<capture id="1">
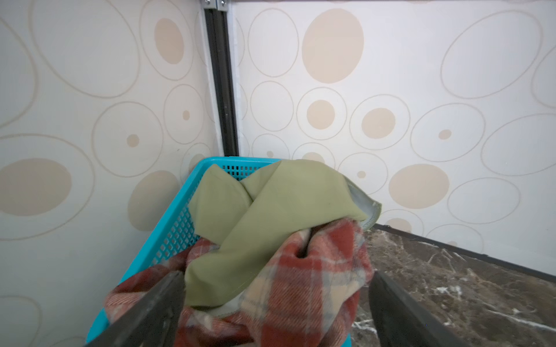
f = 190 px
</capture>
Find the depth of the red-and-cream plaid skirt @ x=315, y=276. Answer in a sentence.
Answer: The distance from the camera to the red-and-cream plaid skirt @ x=315, y=276 is 16.3 cm.
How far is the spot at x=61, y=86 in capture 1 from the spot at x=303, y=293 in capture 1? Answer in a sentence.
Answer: A straight line from the spot at x=61, y=86 in capture 1 to the spot at x=303, y=293 in capture 1 would be 31.2 cm long.
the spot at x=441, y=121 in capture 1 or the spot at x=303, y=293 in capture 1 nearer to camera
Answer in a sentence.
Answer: The spot at x=441, y=121 in capture 1 and the spot at x=303, y=293 in capture 1 differ in depth, and the closer of them is the spot at x=303, y=293 in capture 1.
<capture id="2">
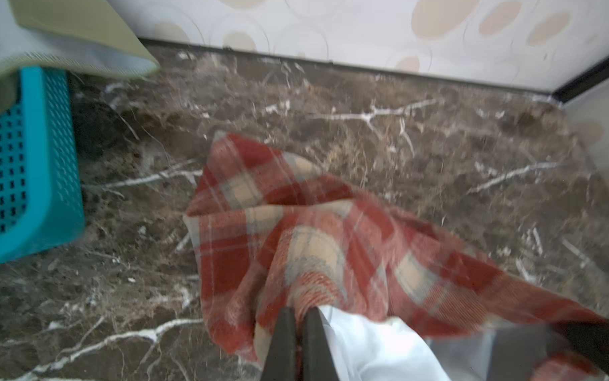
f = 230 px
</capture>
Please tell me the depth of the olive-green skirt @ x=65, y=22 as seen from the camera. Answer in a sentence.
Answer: The estimated depth of the olive-green skirt @ x=65, y=22 from the camera is 19.3 cm.
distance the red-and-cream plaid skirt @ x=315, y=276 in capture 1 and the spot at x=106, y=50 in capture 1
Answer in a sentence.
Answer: Going straight from the red-and-cream plaid skirt @ x=315, y=276 in capture 1 to the spot at x=106, y=50 in capture 1 covers 33.7 cm.
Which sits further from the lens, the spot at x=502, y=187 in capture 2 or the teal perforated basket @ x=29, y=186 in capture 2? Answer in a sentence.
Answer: Out of the teal perforated basket @ x=29, y=186 in capture 2 and the spot at x=502, y=187 in capture 2, the one further from the camera is the spot at x=502, y=187 in capture 2.
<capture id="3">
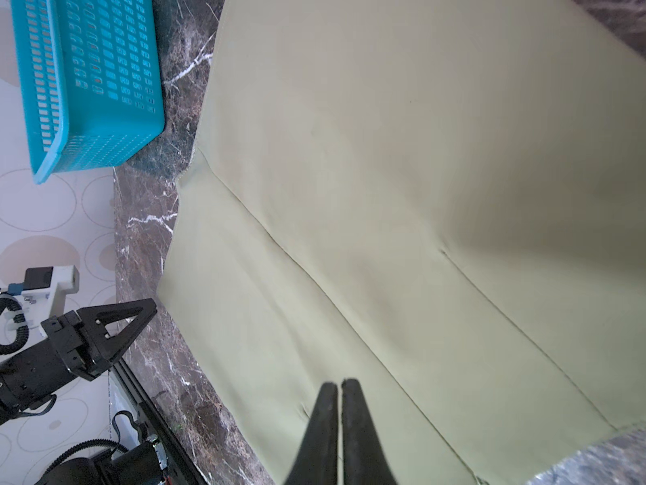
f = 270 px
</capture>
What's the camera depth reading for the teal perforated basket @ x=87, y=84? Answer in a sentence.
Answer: Relative to the camera, the teal perforated basket @ x=87, y=84 sits at a depth of 29.5 cm.
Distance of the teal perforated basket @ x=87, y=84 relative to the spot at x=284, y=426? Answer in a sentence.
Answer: The distance from the spot at x=284, y=426 to the teal perforated basket @ x=87, y=84 is 37.8 cm.
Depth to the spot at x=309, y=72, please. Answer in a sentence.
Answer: In this image, the depth of the spot at x=309, y=72 is roughly 20.8 cm.
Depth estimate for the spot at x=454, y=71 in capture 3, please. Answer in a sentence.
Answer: The z-distance from the camera to the spot at x=454, y=71 in capture 3 is 14.2 cm.
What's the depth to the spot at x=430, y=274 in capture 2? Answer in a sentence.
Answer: From where the picture was taken, the spot at x=430, y=274 in capture 2 is about 24.5 cm away.
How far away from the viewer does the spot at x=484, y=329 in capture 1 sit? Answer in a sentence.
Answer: The depth of the spot at x=484, y=329 in capture 1 is 29.7 cm.
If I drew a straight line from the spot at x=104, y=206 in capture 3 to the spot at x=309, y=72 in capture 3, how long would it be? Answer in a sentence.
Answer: The spot at x=104, y=206 in capture 3 and the spot at x=309, y=72 in capture 3 sit about 58.2 cm from each other.
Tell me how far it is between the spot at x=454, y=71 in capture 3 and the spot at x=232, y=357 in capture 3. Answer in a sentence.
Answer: distance from the spot at x=454, y=71 in capture 3 to the spot at x=232, y=357 in capture 3 is roughly 31.9 cm
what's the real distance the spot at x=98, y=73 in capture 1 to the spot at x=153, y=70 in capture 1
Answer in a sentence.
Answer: The 3D distance between the spot at x=98, y=73 in capture 1 and the spot at x=153, y=70 in capture 1 comes to 8.0 cm.
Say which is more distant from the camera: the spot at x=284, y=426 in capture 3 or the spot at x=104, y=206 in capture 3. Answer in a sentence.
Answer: Comparing the spot at x=284, y=426 in capture 3 with the spot at x=104, y=206 in capture 3, the object at greater depth is the spot at x=104, y=206 in capture 3.
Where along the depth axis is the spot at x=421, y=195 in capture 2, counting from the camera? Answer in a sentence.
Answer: The estimated depth of the spot at x=421, y=195 in capture 2 from the camera is 35.7 cm.
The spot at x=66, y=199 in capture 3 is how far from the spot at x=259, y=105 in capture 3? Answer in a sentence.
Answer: Taking depth into account, the spot at x=259, y=105 in capture 3 and the spot at x=66, y=199 in capture 3 are 52.2 cm apart.
